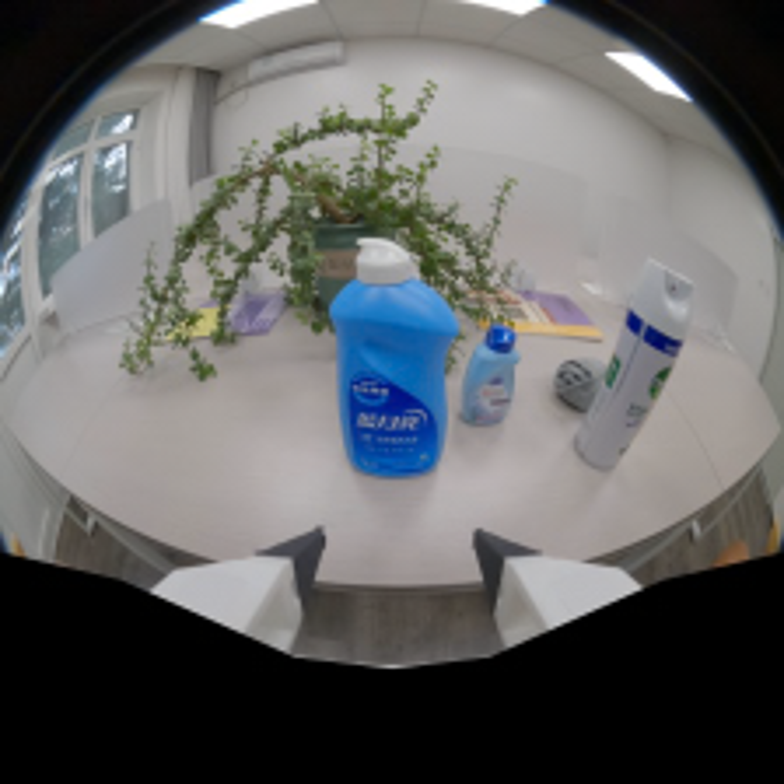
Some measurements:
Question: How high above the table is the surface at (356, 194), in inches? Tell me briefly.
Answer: Measured up from the table, the surface at (356, 194) is at 8.4 in.

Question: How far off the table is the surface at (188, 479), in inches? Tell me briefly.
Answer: The surface at (188, 479) is 0.0 in above the table.

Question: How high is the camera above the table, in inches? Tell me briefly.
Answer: The lens's height over the table is 9.2 in.

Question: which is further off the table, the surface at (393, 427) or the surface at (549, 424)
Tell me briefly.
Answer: The one that's higher is the surface at (393, 427).

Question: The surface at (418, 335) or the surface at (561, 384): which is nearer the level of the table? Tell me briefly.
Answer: Of the surface at (418, 335) and the surface at (561, 384), the surface at (561, 384) is lower.

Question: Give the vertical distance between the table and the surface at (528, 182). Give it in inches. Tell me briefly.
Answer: Measured up from the table, the surface at (528, 182) is at 10.3 in.

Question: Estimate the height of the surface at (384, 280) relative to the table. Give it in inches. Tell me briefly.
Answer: The surface at (384, 280) is 6.9 in above the table.

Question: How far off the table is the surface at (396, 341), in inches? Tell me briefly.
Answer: Relative to the table, the height of the surface at (396, 341) is 5.5 in.

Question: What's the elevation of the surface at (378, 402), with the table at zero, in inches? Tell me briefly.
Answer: Measured up from the table, the surface at (378, 402) is at 3.6 in.

